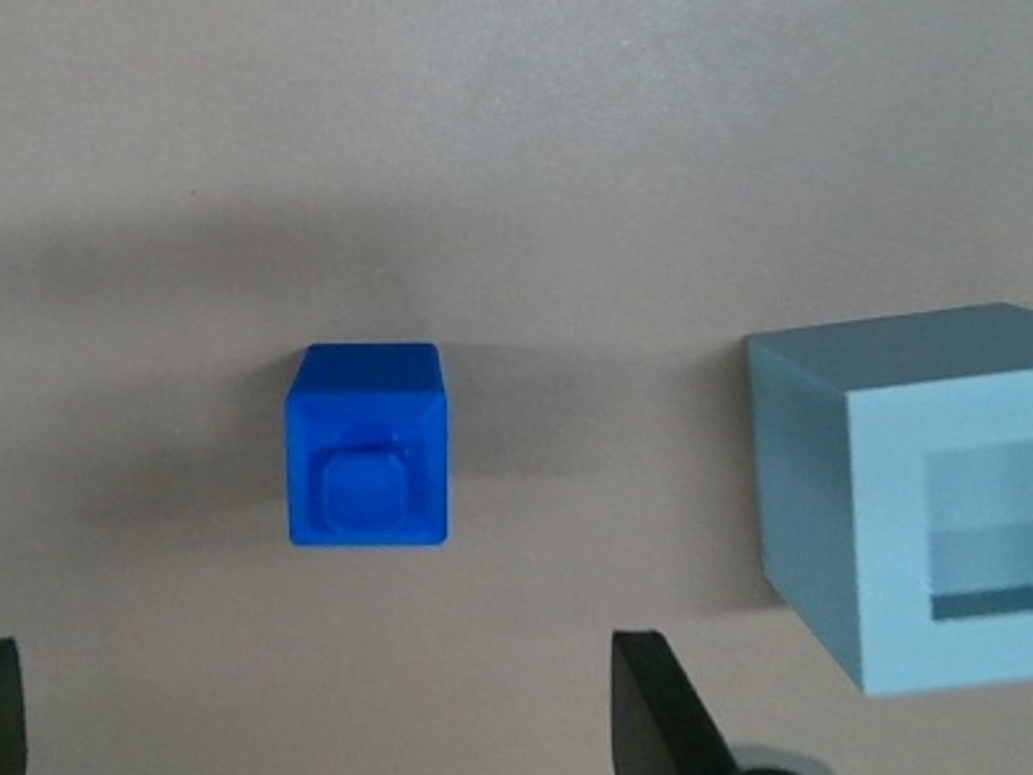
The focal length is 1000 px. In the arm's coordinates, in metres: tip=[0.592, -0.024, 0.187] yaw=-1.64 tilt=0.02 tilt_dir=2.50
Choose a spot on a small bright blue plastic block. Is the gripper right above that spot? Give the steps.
Small bright blue plastic block: pixel (368, 401)
Spot straight below the gripper: (362, 409)
Error right in the picture ≈ 0.002 m
Error up in the picture ≈ 0.002 m
Picture right, in the arm's axes = (cos(yaw), sin(yaw)) = (cos(-1.64), sin(-1.64)) = (-0.069, -0.998)
Picture up, in the arm's axes = (-sin(yaw), cos(yaw)) = (0.998, -0.069)
Move = error right · picture right + error up · picture up = 0.002 · (-0.069, -0.998) + 0.002 · (0.998, -0.069) = (0.002, -0.002) m
Target = tip + move = (0.592, -0.024) + (0.002, -0.002) = (0.594, -0.026) m
Length of the move = √(0.002² + (-0.002)²) = 0.003 m
Lined up (within 0.02 m)? 0.003 < 0.02, so yes
